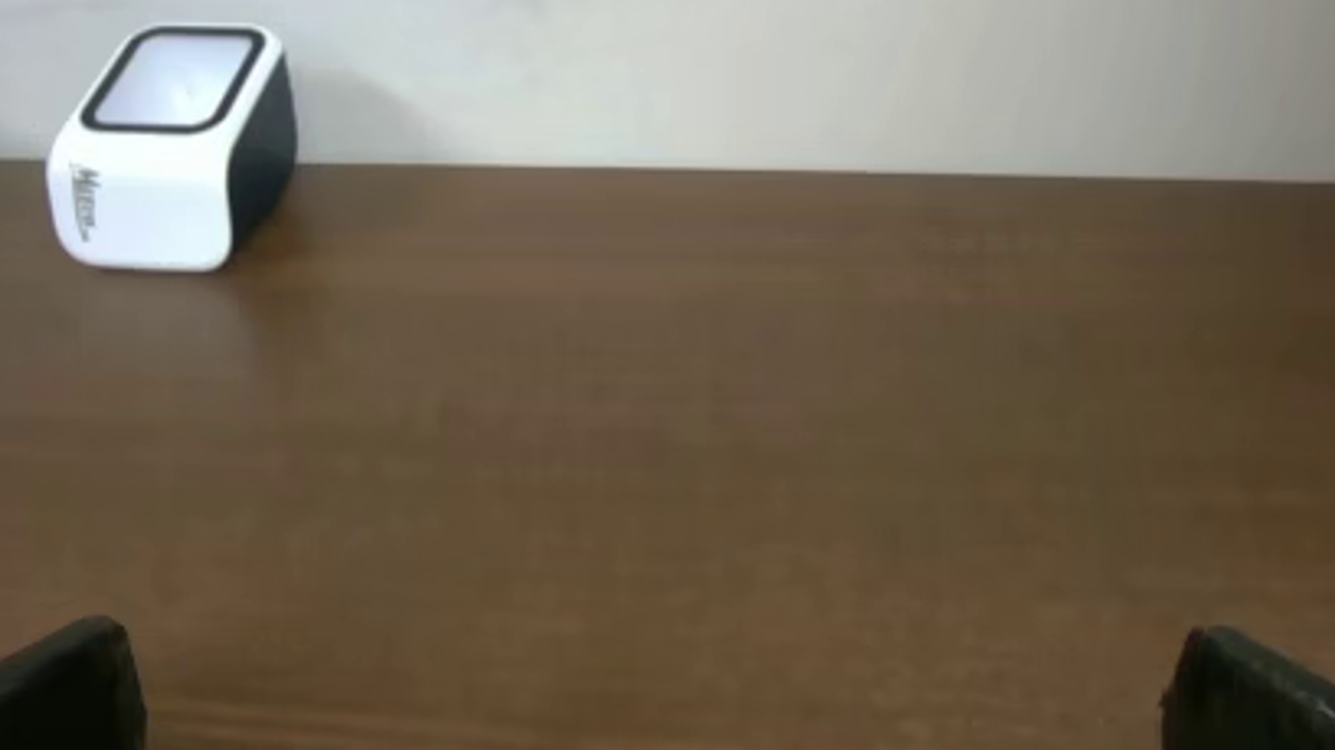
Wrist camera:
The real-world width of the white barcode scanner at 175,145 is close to 0.121 metres.
